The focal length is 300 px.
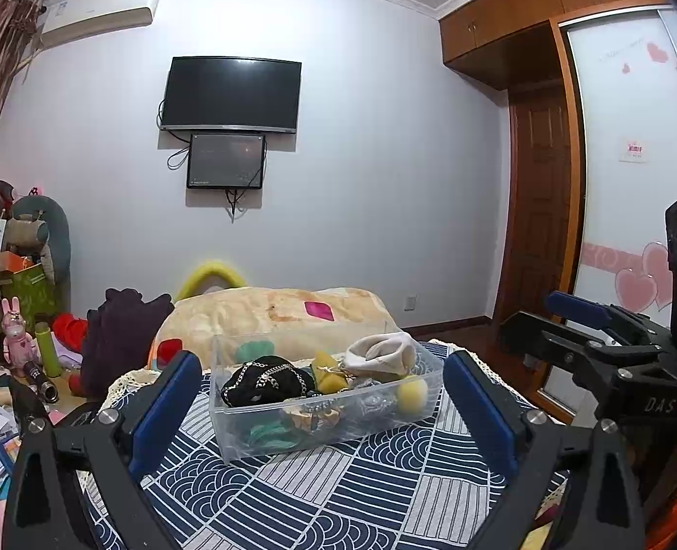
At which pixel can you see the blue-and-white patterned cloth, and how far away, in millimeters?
(323, 505), 209 millimeters

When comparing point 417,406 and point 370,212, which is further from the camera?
point 370,212

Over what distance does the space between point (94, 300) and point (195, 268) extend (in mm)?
685

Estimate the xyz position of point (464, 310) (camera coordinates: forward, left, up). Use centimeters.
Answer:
(230.2, -104.1, -29.0)

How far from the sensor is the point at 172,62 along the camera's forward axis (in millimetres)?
1107

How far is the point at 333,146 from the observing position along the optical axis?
1.616 meters

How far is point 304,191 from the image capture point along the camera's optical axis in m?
1.623

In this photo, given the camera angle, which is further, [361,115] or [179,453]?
[361,115]

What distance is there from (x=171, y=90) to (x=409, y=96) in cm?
146.8

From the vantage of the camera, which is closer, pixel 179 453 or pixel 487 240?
pixel 179 453

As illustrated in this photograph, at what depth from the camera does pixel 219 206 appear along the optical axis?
147.7cm

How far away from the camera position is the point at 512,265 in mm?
2132

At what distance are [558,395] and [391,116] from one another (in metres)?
1.869

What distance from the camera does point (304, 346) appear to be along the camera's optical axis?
42.0cm

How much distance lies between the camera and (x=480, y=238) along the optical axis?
2187mm

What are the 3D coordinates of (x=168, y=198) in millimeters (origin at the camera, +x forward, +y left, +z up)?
(1364, 900, 404)

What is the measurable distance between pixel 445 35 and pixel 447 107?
64.0cm

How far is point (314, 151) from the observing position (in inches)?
62.43
